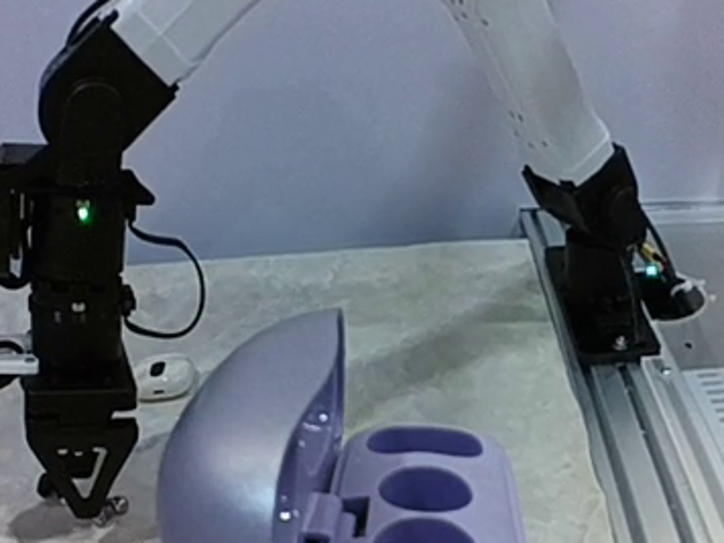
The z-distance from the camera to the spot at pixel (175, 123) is 78.0 centimetres.
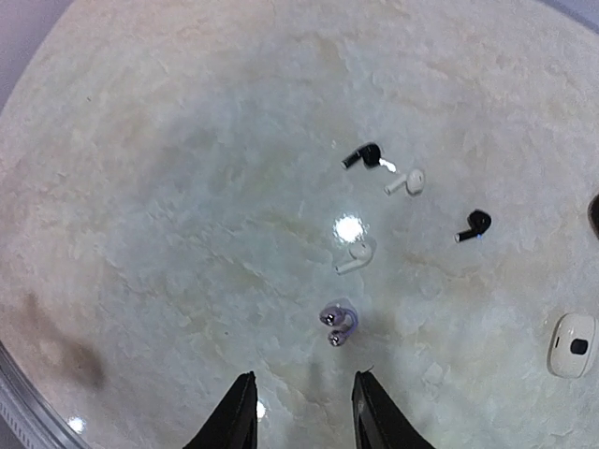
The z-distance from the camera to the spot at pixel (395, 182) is 23.8 centimetres.
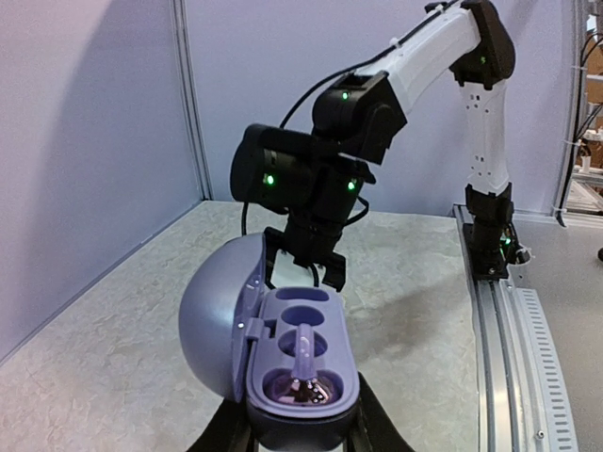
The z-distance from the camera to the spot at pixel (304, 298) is 10.5 centimetres.
